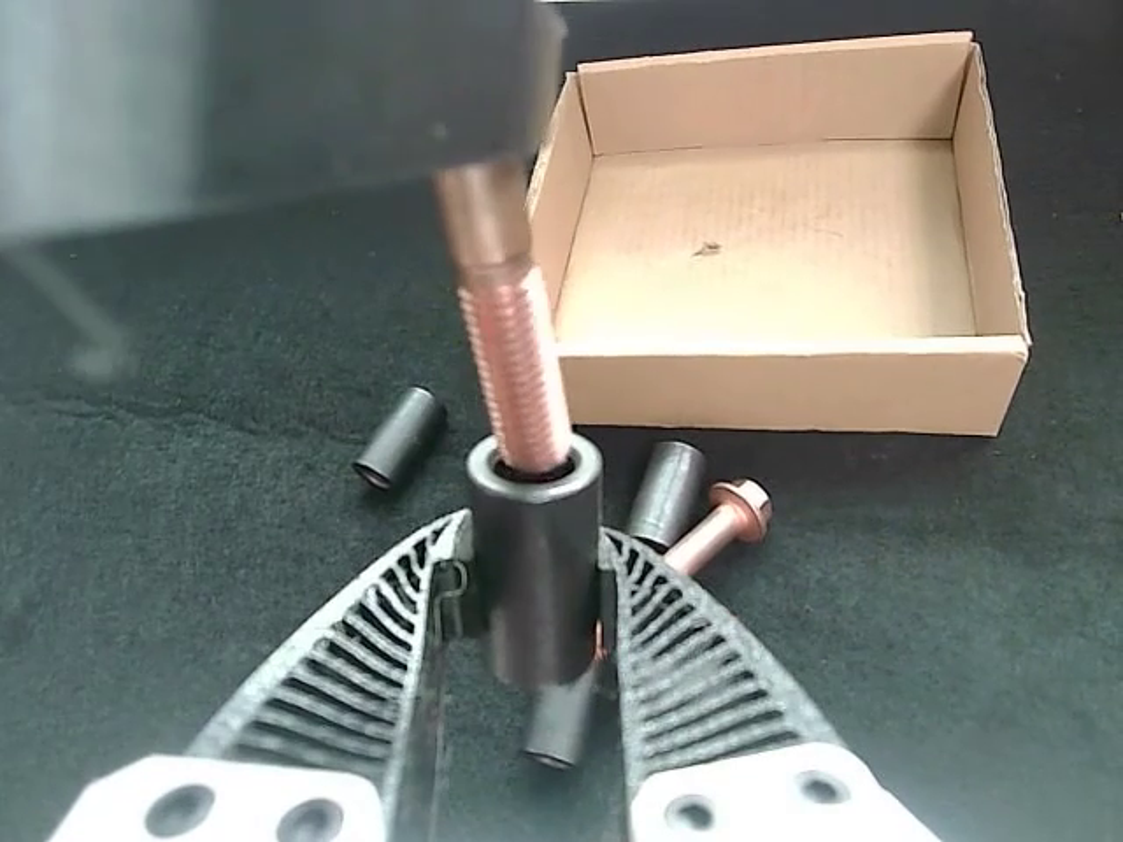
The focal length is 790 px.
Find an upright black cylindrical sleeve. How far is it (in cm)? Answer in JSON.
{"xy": [536, 586], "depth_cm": 11.6}
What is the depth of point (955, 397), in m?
0.25
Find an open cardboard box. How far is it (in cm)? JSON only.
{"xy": [790, 390], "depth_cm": 25.8}
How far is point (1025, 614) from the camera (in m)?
0.22
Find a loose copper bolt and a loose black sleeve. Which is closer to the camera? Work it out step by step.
Loose copper bolt: pixel (725, 518), depth ≈ 24.8 cm
Loose black sleeve: pixel (397, 441), depth ≈ 29.3 cm
Depths: 24.8 < 29.3
Closer: loose copper bolt
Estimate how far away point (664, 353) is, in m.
0.26
